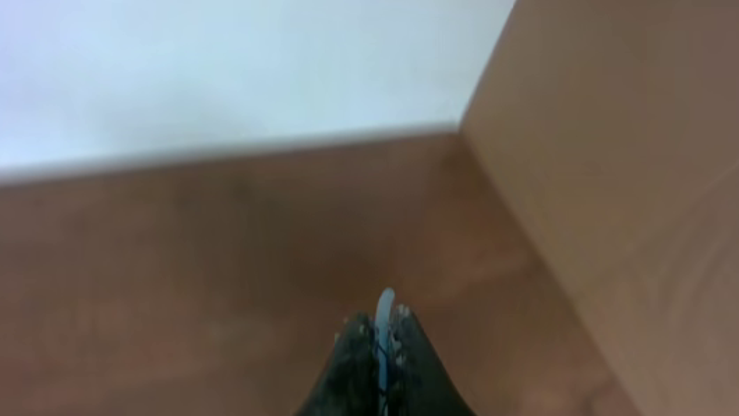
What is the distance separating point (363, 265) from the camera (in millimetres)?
693

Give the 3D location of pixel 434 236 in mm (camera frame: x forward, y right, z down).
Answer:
(755, 108, 47)

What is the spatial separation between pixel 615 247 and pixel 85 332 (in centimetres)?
70.2

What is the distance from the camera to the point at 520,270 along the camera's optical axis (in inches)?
29.56

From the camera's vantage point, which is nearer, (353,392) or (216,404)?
(353,392)

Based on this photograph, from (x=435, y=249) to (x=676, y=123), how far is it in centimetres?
37.5

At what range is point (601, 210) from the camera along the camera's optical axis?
64.2 cm

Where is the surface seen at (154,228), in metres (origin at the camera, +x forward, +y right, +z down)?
(0.656, -0.311, 0.029)

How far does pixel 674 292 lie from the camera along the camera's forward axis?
56.4 centimetres

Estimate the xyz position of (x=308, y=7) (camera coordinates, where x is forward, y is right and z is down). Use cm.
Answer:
(59.7, -8.1, -26.9)

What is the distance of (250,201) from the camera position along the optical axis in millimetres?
719

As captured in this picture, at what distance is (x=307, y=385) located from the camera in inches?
22.57

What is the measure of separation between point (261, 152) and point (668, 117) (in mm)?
599

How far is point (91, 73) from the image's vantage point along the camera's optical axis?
0.563 m

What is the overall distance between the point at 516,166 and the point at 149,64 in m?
0.595

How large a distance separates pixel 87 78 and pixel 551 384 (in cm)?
74.4

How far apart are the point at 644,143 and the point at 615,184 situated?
0.073 m

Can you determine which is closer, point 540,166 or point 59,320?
point 59,320

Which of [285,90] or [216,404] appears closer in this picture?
[216,404]

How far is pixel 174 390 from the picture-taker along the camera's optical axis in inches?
21.22

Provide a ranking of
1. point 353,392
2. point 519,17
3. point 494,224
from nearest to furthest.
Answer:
point 353,392 → point 519,17 → point 494,224

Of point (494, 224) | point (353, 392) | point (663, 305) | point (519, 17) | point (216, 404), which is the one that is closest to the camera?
point (353, 392)

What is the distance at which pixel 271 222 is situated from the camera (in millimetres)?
704
